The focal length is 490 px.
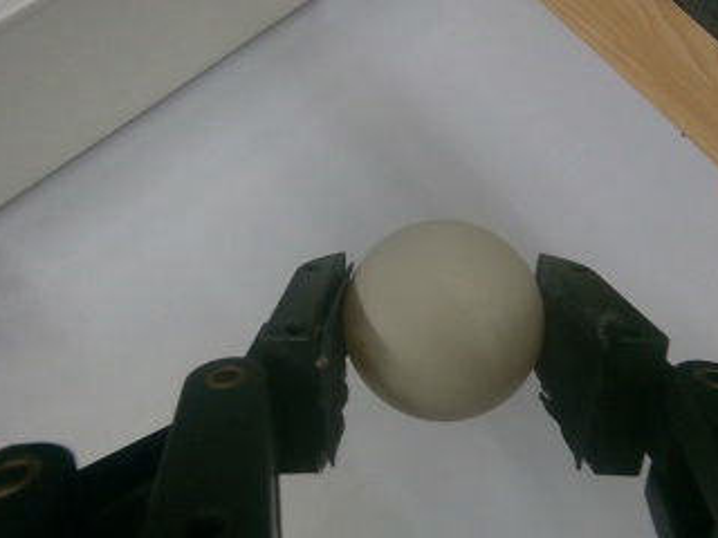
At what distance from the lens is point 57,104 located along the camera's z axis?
0.769 ft

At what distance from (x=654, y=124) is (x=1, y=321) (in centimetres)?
38.4

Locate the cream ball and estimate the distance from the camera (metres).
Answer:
(443, 317), 0.087 metres

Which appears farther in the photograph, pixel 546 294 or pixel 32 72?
pixel 32 72

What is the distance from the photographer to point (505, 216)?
275mm

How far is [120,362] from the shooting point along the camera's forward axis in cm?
25.4

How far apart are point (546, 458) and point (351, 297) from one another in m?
0.201

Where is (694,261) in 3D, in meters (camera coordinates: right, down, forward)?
(0.195, -0.005, 0.270)

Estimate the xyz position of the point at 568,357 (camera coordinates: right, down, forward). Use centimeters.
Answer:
(3.7, 1.5, 8.3)

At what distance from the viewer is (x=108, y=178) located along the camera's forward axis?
0.276m

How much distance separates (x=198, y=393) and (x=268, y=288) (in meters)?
0.197

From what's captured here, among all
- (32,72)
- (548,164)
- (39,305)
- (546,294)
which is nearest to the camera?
(546,294)

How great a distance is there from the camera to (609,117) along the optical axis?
0.290m

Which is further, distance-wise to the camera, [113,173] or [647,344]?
[113,173]

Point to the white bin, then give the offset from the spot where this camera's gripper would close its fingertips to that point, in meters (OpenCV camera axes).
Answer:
(75,97), offset (-0.150, -0.088, 0.127)

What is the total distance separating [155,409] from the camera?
249 mm

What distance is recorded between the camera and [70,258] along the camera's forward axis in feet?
0.872

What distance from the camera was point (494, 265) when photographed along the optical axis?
9.3 centimetres

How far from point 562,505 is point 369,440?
0.339ft
